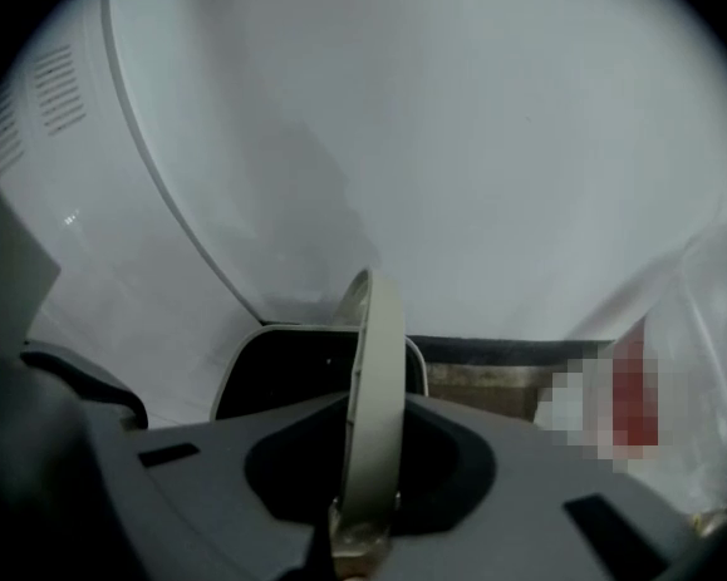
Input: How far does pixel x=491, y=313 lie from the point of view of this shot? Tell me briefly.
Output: About 23.0 cm.
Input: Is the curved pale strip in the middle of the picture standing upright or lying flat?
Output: The curved pale strip is standing upright.
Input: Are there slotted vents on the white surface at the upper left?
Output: Yes, there are.
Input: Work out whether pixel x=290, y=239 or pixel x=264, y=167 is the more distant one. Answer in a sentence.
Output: Pixel x=290, y=239 is the more distant one.
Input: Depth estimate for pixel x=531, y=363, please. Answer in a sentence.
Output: That's 29.3 cm.
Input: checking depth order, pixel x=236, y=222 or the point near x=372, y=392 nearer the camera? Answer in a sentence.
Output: That would be the point near x=372, y=392.
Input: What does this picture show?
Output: A close wrist-camera view shows a grey gripper with a curved pale strip in the middle, in front of smooth white surfaces, with a dark pale-rimmed opening behind it and a pixelated patch at the right.
